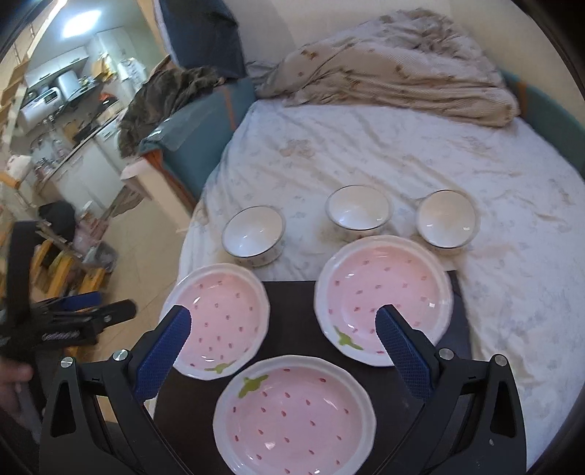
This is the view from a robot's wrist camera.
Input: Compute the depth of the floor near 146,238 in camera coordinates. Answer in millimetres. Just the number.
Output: 1377
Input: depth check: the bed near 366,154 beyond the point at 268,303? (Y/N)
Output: Y
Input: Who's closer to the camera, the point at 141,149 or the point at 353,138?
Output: point at 141,149
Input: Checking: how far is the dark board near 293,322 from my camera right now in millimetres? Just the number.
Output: 318
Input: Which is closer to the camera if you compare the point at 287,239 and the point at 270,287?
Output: point at 270,287
